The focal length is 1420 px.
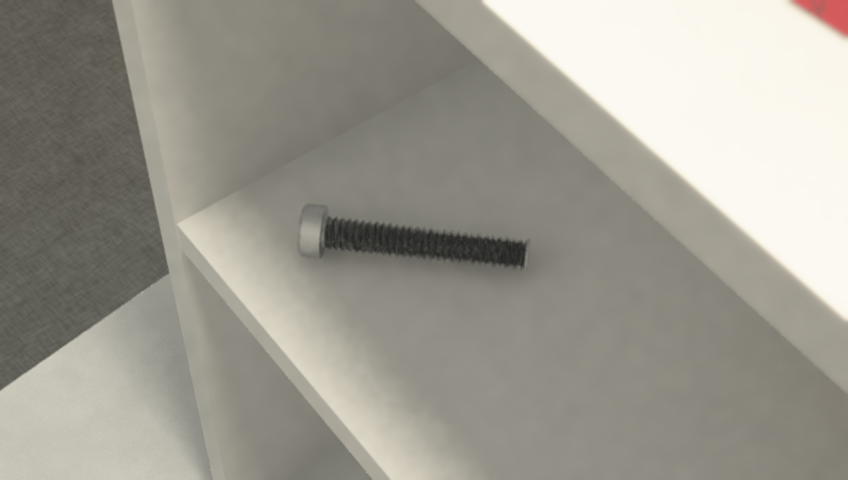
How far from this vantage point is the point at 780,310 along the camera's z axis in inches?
7.46

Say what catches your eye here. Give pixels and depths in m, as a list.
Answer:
- bolt (402, 240): 0.404 m

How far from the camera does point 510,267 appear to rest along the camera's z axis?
41.4 centimetres

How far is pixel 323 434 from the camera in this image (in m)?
0.57

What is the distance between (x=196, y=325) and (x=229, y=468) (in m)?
0.10

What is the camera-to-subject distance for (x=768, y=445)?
1.242 ft

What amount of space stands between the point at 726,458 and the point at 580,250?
7.7 cm

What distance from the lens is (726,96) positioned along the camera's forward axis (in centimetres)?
20.2

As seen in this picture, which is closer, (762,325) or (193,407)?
(762,325)

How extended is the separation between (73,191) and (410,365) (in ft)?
4.58

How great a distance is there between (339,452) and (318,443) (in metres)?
0.01

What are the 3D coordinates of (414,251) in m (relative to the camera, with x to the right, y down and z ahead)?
(-0.003, 0.003, 0.407)

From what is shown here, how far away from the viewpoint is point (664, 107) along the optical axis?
0.658ft

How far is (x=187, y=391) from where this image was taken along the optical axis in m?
0.62

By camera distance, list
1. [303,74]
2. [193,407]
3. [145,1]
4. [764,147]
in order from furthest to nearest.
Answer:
[193,407]
[303,74]
[145,1]
[764,147]

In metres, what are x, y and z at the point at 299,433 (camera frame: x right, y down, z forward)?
(-0.049, 0.076, 0.559)

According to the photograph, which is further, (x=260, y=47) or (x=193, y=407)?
(x=193, y=407)

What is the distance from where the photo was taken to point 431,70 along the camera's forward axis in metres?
0.45
